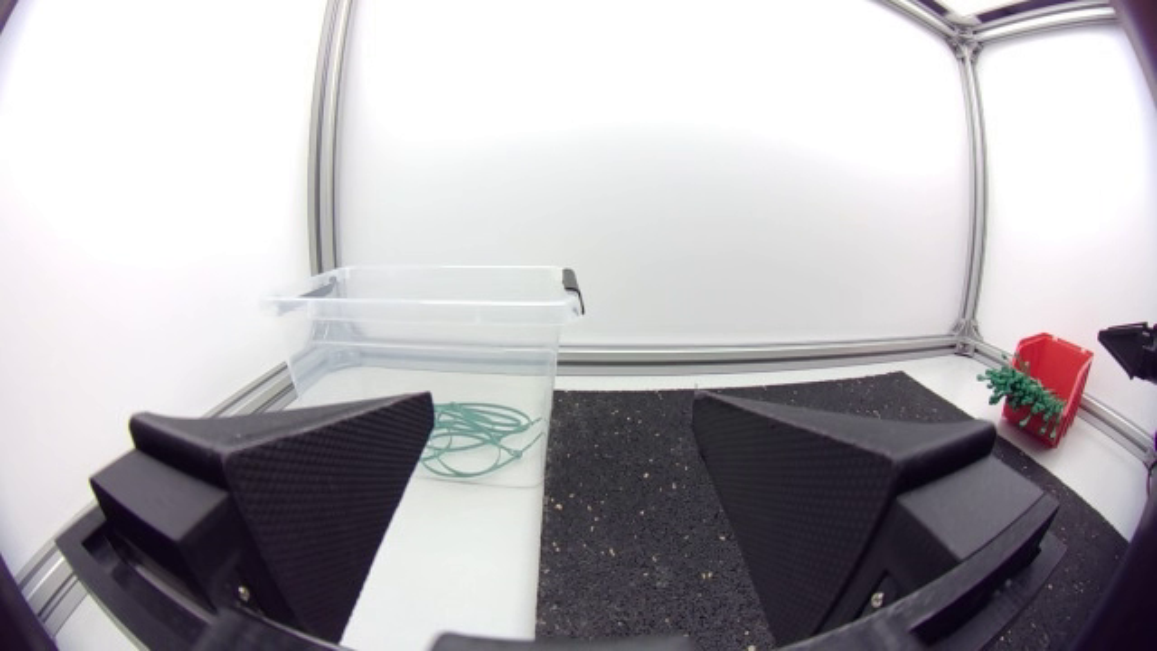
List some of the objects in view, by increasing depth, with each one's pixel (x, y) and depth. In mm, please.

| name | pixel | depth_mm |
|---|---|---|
| black speckled mat | [637, 537] | 262 |
| clear plastic bin | [483, 342] | 295 |

